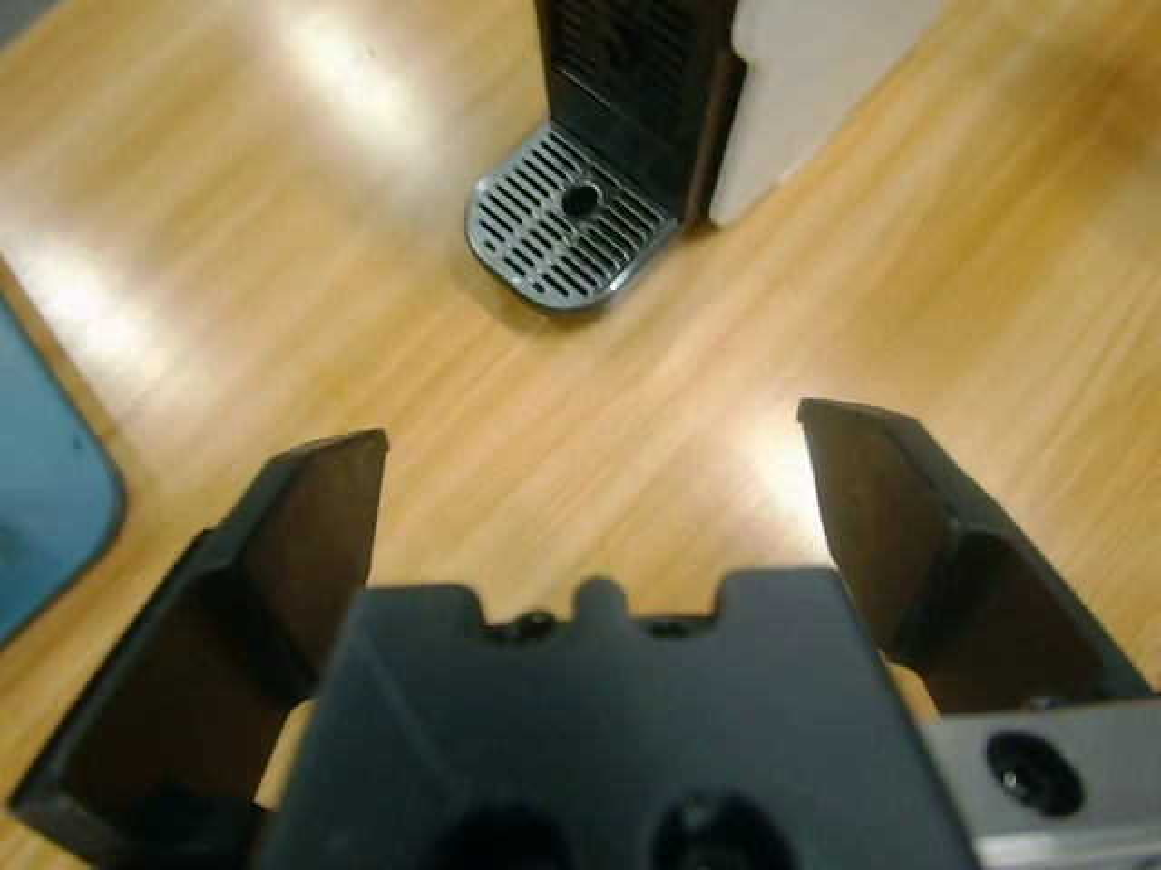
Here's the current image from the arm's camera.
1. Planning a pinch grasp: is the drip tray @ 557,222 narrower than the 0.05m finger gap?
Options: No | Yes
No
2. depth from camera for the drip tray @ 557,222
Options: 0.247m | 0.423m
0.247m
